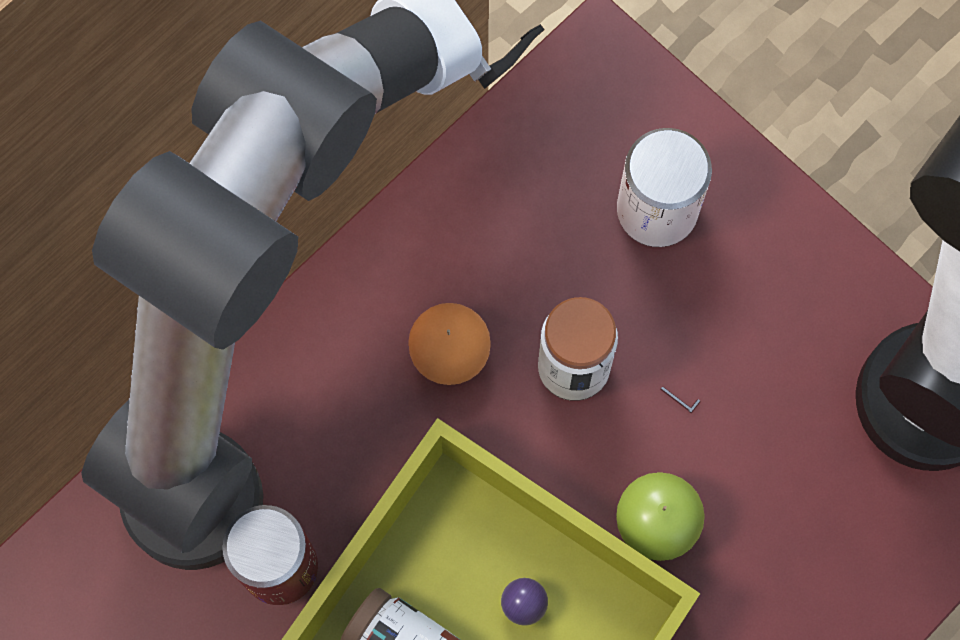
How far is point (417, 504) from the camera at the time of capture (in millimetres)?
1583

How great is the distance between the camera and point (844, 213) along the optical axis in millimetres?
1657

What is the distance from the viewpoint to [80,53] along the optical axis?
1392mm

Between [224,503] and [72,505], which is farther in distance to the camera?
[72,505]

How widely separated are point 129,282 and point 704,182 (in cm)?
56.1

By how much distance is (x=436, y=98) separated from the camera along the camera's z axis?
2.122 metres

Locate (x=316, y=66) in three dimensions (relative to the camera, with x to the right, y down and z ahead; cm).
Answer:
(-11.6, -18.0, 130.1)

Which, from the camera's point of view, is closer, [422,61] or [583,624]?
[422,61]

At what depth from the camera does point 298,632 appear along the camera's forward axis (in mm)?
1482

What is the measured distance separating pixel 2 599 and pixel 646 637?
551mm

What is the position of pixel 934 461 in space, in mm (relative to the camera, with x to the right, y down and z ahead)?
(388, 121, 1561)

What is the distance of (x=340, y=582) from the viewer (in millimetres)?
1507

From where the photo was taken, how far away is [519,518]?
157.9 centimetres

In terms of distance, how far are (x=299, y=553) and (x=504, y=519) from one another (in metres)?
0.208

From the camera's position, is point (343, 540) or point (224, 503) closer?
point (224, 503)

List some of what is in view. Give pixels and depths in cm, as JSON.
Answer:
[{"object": "can", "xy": [663, 186], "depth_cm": 154.8}]

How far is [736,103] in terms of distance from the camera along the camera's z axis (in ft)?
7.928

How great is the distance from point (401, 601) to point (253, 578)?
13.7 centimetres
